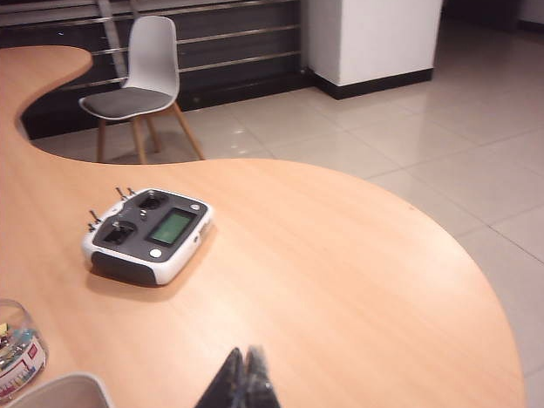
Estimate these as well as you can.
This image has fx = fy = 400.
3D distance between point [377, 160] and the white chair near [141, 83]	1.52 meters
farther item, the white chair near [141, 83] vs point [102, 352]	The white chair near [141, 83]
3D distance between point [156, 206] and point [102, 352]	0.24 meters
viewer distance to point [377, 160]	2.54 meters
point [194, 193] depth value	0.78 meters
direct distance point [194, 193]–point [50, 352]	0.37 meters
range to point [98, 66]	3.06 meters
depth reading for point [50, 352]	0.49 meters
